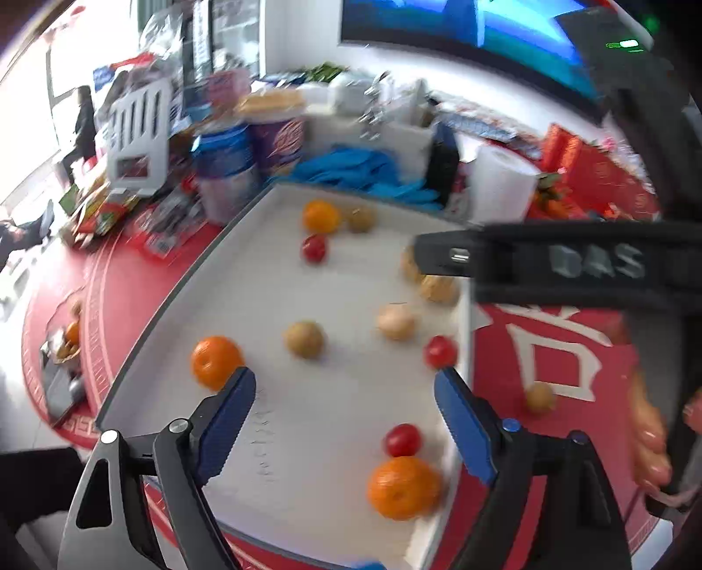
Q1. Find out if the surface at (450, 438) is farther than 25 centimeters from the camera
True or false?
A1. false

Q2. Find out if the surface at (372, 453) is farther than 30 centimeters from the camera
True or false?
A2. false

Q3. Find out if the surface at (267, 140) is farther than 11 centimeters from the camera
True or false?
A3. true

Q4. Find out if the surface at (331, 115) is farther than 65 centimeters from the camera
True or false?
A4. false

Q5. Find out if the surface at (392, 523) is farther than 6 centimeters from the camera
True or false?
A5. true

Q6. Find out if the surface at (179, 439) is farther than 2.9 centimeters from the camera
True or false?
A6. true

